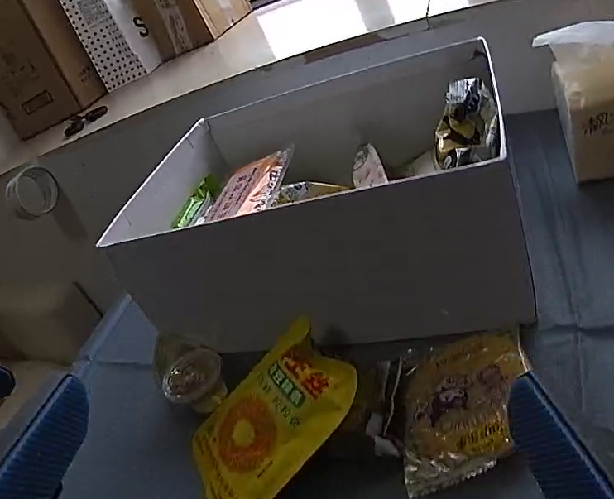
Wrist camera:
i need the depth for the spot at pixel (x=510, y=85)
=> 18.7 inches
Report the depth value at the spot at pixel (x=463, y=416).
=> 9.8 inches
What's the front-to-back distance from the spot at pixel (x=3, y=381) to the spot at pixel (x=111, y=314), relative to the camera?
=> 10.7 inches
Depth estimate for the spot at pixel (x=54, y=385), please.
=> 4.0 inches
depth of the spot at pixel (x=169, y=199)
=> 17.2 inches
